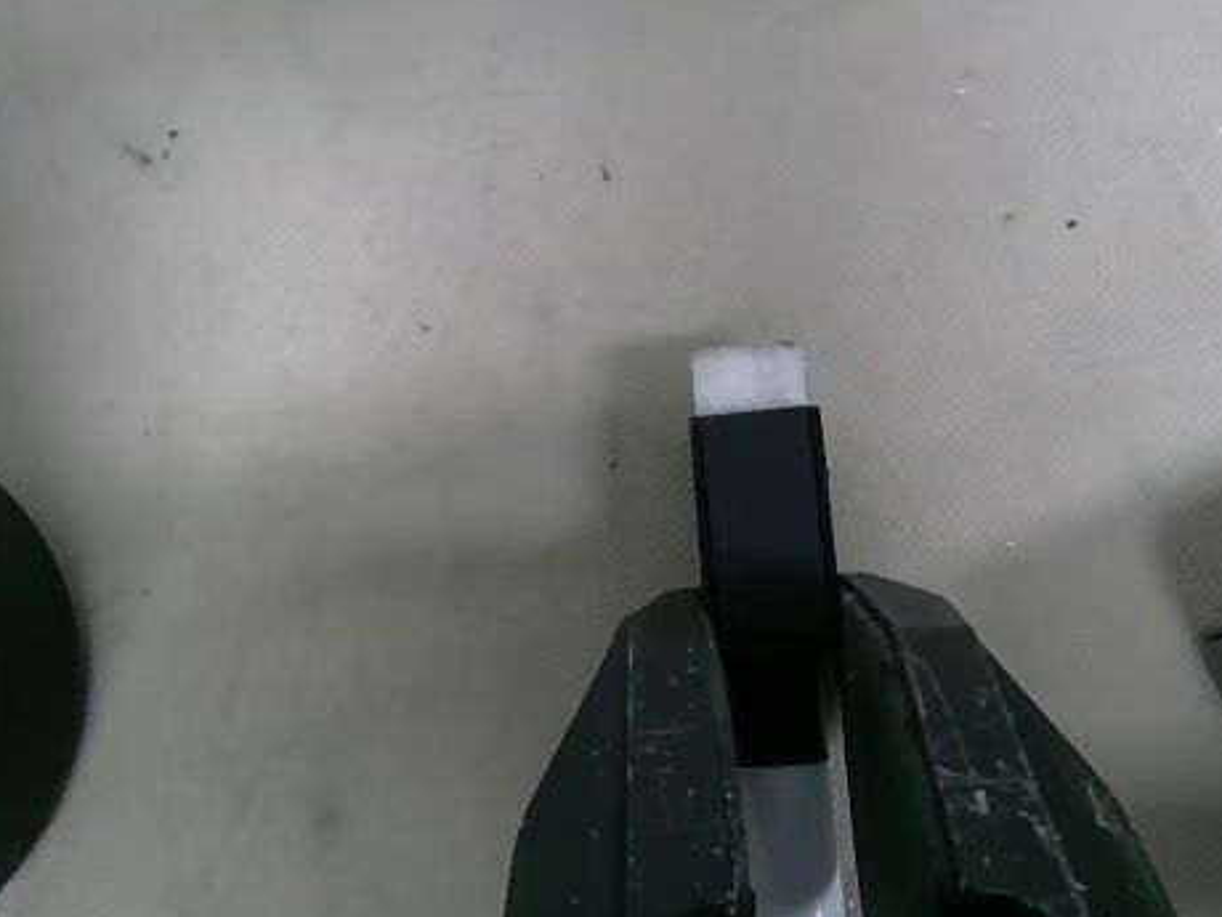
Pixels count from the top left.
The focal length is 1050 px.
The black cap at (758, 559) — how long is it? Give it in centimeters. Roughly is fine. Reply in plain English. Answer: Somewhere around 3 centimetres.
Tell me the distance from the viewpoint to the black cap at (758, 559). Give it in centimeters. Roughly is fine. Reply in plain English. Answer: Maybe 9 centimetres.
